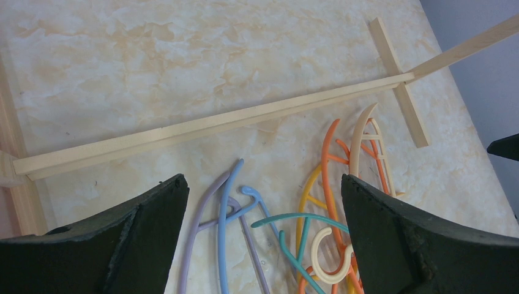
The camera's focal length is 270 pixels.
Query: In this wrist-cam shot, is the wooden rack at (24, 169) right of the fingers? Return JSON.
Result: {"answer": false}
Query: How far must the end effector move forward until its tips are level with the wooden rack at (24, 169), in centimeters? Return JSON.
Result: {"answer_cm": 4.7}
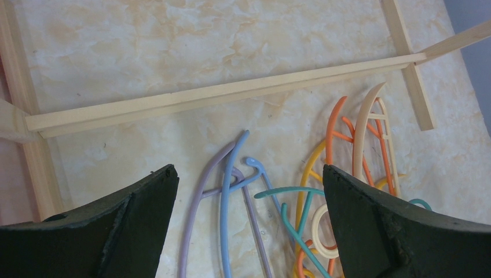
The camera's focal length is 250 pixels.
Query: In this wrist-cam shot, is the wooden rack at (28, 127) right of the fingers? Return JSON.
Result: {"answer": false}
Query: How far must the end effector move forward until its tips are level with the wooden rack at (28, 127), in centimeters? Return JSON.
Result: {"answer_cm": 6.2}
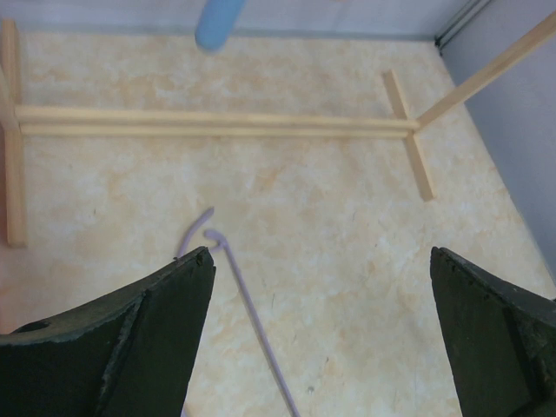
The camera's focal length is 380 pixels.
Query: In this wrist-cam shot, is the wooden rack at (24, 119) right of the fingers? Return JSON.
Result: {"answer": false}
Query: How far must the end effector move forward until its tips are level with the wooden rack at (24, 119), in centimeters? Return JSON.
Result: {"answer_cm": 25.2}
